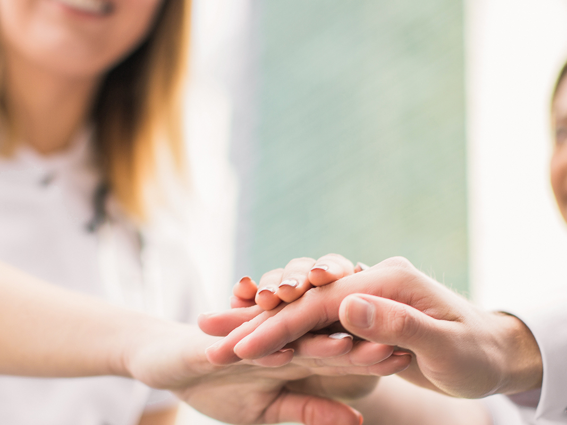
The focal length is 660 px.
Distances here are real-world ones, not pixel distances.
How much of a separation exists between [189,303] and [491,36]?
201 centimetres

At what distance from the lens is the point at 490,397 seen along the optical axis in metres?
0.89

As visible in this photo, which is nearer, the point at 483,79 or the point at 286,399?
the point at 286,399

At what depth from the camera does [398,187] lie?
98.8 inches

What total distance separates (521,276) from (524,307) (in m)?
2.21

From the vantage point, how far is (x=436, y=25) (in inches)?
101

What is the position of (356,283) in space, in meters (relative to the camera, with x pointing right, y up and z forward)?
(0.06, -0.06, 0.52)

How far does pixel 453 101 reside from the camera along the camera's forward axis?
2503mm

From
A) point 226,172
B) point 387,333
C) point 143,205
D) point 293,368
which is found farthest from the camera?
point 226,172

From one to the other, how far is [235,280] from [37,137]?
1678 mm

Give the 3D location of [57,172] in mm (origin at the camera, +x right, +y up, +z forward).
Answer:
(-364, 65, 1108)

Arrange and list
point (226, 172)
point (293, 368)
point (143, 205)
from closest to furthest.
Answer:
point (293, 368) < point (143, 205) < point (226, 172)

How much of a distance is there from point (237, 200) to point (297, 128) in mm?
404

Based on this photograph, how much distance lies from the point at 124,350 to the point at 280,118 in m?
2.20

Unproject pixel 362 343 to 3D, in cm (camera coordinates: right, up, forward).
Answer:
(6, -11, 52)

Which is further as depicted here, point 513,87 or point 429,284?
point 513,87

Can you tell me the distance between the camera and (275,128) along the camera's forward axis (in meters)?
2.77

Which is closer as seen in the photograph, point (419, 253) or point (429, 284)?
point (429, 284)

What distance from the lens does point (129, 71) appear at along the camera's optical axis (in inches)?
48.3

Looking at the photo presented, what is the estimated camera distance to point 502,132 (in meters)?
2.65

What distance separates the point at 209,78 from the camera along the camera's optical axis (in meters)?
2.25

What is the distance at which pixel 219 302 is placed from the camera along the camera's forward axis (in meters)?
2.43

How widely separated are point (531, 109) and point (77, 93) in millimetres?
2216
